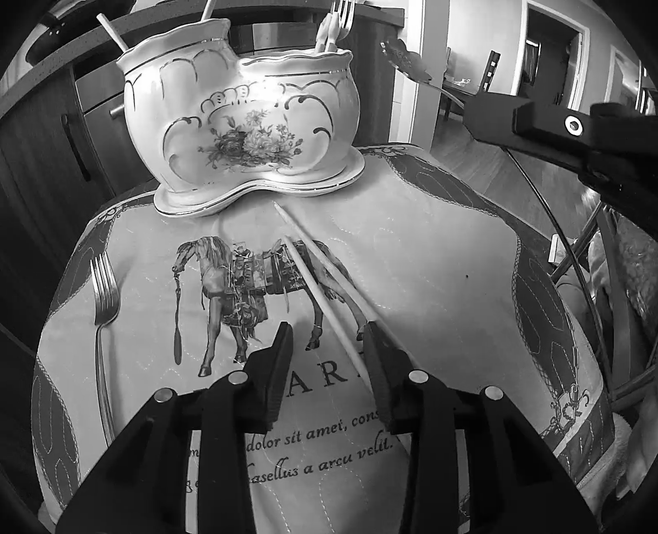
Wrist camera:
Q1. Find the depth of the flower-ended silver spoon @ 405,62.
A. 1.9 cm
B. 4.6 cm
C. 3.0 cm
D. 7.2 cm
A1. D

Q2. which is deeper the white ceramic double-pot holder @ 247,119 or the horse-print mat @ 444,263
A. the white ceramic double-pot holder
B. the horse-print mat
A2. B

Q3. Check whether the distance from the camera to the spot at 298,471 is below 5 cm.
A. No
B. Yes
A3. A

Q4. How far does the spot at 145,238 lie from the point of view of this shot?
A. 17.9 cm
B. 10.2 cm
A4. A

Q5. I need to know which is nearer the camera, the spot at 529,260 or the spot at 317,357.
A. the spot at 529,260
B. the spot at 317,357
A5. B

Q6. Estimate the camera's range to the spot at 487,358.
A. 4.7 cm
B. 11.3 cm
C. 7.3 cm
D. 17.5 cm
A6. B

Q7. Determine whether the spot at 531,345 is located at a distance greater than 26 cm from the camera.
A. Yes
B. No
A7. B

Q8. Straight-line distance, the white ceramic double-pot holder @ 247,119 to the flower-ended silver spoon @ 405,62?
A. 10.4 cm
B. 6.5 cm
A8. A

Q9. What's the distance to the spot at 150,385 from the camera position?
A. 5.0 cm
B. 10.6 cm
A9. B

